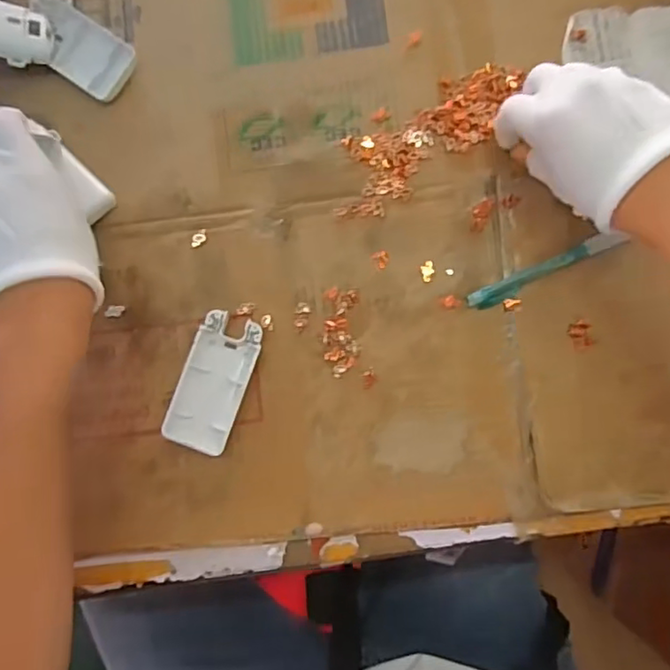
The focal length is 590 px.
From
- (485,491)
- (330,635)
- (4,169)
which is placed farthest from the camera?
(330,635)

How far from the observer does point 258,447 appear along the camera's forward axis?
409 mm

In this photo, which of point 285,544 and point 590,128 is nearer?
point 590,128

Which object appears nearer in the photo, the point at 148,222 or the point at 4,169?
the point at 4,169

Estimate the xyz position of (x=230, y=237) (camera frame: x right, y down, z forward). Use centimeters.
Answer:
(-7.6, -7.0, 42.2)

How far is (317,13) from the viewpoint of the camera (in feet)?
1.439

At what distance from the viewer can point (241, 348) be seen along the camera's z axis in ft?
1.349

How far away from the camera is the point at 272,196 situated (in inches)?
16.74

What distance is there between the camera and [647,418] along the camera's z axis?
0.410m

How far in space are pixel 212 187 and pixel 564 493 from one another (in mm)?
323

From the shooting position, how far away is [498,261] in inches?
16.49

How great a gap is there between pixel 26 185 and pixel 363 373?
0.242 metres

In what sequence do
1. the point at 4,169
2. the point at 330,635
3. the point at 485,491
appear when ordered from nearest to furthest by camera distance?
the point at 4,169
the point at 485,491
the point at 330,635

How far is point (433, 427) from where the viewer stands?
1.348 feet

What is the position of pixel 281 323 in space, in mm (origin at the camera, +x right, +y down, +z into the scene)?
(-38, -8, 417)

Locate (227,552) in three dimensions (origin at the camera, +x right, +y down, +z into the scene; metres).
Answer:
(-0.075, 0.153, 0.406)

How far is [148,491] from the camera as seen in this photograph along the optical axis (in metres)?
0.407

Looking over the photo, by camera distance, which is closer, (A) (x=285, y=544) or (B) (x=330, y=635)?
(A) (x=285, y=544)

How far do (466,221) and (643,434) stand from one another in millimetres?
186

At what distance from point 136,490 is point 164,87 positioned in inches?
11.64

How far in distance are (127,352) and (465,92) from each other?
306 millimetres

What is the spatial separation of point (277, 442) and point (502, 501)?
0.157 m

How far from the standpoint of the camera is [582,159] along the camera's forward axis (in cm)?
34.2
